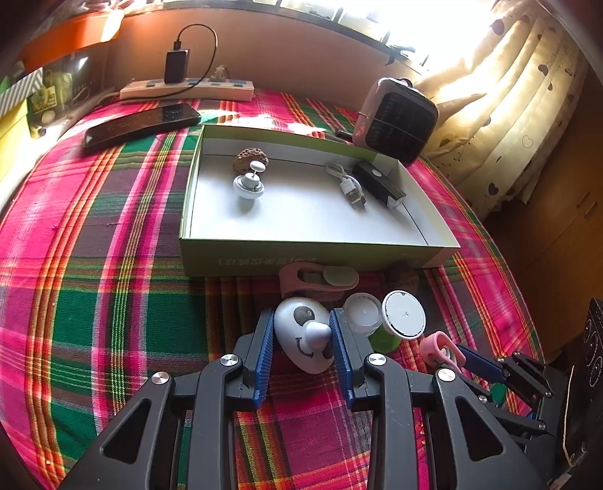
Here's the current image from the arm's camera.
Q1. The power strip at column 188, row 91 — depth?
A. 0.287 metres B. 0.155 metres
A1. A.

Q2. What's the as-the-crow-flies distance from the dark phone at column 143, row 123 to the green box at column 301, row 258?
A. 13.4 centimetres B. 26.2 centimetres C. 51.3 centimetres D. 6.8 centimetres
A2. B.

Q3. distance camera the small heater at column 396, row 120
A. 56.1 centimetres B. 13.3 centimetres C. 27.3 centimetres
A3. C.

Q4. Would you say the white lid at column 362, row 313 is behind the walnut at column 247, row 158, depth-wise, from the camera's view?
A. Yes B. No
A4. B.

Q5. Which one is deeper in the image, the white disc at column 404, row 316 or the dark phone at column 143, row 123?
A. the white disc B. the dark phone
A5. B.

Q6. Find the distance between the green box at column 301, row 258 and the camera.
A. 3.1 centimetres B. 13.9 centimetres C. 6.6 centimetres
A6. B.

